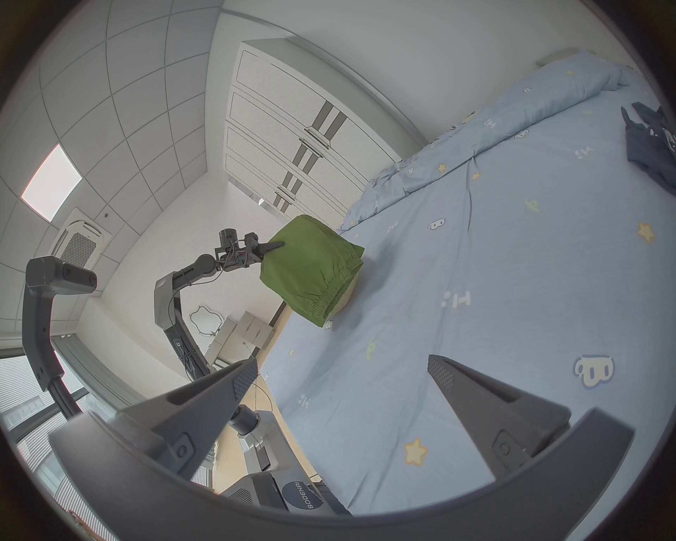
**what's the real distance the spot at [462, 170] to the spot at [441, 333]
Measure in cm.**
It comes to 53.6 centimeters.

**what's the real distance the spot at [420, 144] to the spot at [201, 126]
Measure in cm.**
It comes to 305.2 centimeters.

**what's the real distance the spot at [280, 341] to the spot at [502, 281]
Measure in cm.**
It comes to 91.4 centimeters.

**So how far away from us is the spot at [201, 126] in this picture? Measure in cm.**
Depth: 189.4 centimeters.

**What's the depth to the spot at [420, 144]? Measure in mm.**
It's roughly 1307 millimeters from the lens.

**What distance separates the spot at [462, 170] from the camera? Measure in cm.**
I'd say 47.5 centimeters.

